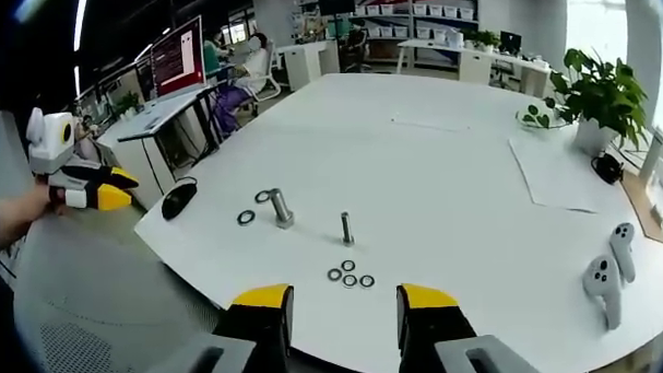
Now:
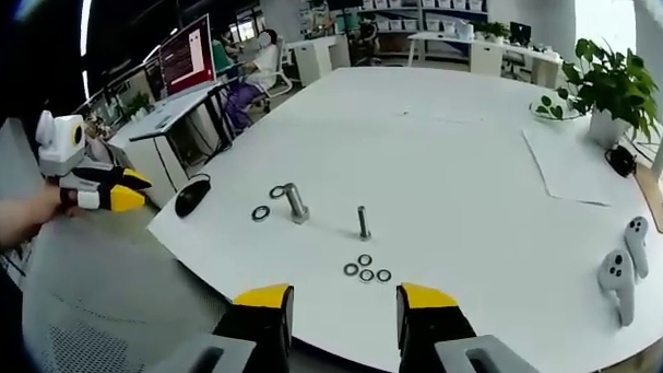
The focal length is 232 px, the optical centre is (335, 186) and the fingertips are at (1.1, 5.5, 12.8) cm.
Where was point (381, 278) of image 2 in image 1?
[363, 283]
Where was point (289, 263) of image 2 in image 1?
[275, 267]
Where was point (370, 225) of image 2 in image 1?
[353, 231]
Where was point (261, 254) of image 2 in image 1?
[246, 258]
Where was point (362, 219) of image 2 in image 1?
[345, 224]
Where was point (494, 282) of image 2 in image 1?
[479, 287]
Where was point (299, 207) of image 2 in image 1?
[284, 212]
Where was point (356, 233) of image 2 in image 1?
[340, 239]
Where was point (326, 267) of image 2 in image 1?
[310, 272]
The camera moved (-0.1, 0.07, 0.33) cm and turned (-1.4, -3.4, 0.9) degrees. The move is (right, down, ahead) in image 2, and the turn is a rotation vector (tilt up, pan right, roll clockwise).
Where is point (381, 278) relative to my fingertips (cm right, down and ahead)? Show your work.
Match in image 1: (363, 283)
Lens distortion: small
Corrected for the turn = (363, 283) rotated by (1.4, 3.4, -0.9) degrees = (378, 277)
Shift in x = 378 - 381 = -3 px, too small to triangulate
Estimated depth ≈ 27.2 cm
Right of the camera ≈ 5.8 cm
Down from the camera ≈ 11.5 cm
Offset = (right, down, depth) - fingertips = (5.8, 11.5, 27.2) - (1.1, 5.5, 12.8) = (4.7, 6.0, 14.4) cm
If I closed now, would that point be between the fingertips? no
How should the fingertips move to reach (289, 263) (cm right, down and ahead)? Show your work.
Match in image 1: (275, 267)
Lens distortion: small
Corrected for the turn = (275, 267) rotated by (1.4, 3.4, -0.9) degrees = (291, 260)
Shift in y = 260 - 263 = -3 px, too small to triangulate
Estimated depth ≈ 31.3 cm
Right of the camera ≈ -6.5 cm
Down from the camera ≈ 10.9 cm
Offset = (right, down, depth) - fingertips = (-6.5, 10.9, 31.3) - (1.1, 5.5, 12.8) = (-7.6, 5.4, 18.5) cm
If I closed now, would that point be between the fingertips? no
